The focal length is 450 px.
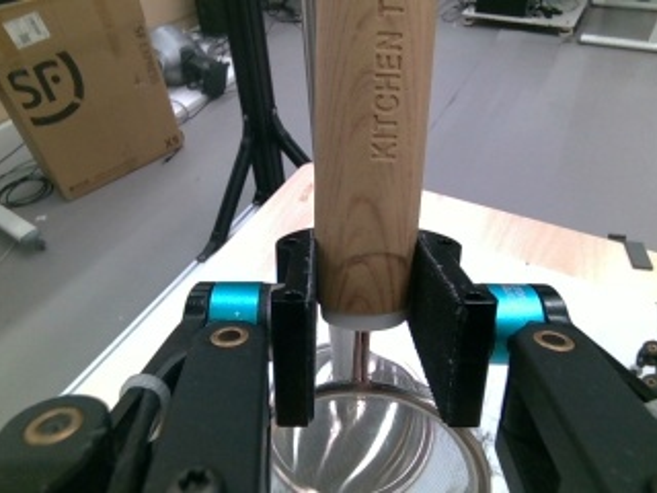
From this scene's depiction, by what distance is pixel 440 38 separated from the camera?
2756mm

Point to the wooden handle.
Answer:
[368, 155]

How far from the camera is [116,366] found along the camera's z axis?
444mm

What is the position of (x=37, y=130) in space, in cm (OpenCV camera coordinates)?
(-96.9, -38.7, 145.9)

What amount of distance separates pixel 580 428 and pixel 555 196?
174.9cm

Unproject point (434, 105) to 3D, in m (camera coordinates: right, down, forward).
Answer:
(0.502, -0.669, 2.126)

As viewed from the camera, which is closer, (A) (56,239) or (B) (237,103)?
(A) (56,239)

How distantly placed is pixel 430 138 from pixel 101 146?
131.4cm

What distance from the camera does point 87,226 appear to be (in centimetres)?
154.3

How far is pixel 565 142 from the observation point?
185.4cm

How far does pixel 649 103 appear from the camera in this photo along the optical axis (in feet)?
6.776

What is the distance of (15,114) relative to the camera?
1421 millimetres

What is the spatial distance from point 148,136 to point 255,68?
72.1 centimetres

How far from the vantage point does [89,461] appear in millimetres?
51

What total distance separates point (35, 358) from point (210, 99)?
4.898 ft

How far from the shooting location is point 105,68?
1.519 m

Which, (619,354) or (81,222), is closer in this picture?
(619,354)
